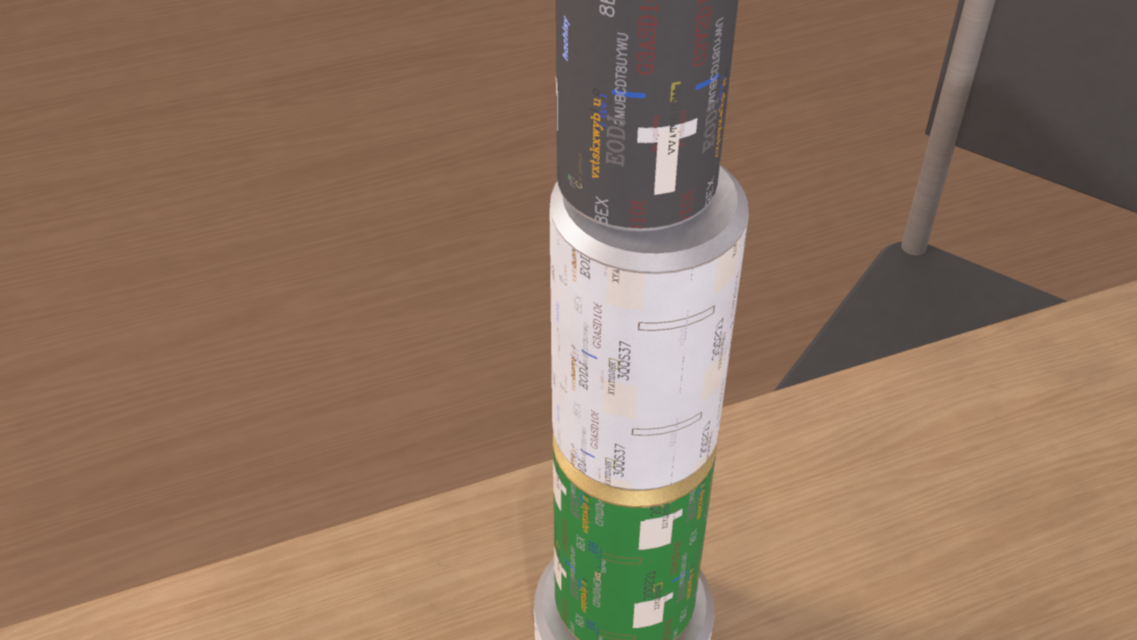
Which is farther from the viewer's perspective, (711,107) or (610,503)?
(610,503)

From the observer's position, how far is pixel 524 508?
0.660 meters

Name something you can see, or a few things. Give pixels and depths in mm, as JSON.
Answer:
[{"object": "can", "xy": [643, 339], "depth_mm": 411}]

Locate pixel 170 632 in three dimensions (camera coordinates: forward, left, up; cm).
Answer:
(60.8, 19.6, -15.4)

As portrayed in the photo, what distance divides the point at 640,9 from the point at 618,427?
0.166 m

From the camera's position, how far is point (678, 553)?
50.7cm

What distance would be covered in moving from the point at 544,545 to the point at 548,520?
0.63 inches

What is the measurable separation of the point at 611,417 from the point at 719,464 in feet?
0.828

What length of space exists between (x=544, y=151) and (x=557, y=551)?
179.5cm

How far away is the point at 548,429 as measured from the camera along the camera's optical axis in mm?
1818

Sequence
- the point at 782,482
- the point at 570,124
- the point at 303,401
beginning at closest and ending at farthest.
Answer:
the point at 570,124 → the point at 782,482 → the point at 303,401

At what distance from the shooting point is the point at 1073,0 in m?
1.133

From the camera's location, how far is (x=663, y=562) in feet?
1.661

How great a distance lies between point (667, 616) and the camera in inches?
21.26

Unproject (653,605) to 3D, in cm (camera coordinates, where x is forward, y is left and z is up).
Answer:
(52.8, -3.6, -12.2)

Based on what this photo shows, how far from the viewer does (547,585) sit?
0.586 m

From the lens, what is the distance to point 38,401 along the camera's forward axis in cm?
185.4

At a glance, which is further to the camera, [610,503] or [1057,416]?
[1057,416]
